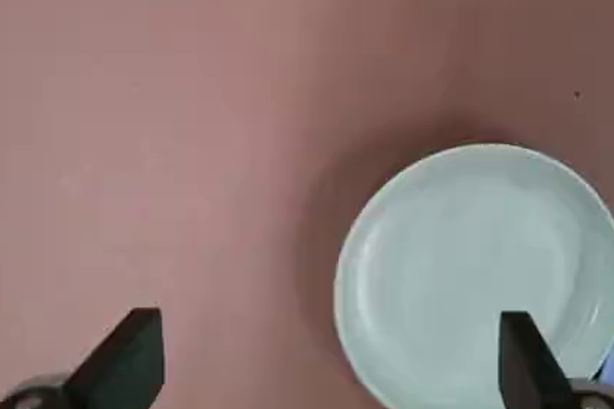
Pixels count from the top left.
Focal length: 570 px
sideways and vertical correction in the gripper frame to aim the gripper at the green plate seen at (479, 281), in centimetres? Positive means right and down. [8.3, 8.2]
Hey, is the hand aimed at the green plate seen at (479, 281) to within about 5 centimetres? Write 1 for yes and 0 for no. 0
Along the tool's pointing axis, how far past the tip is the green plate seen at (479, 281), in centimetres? 23.2
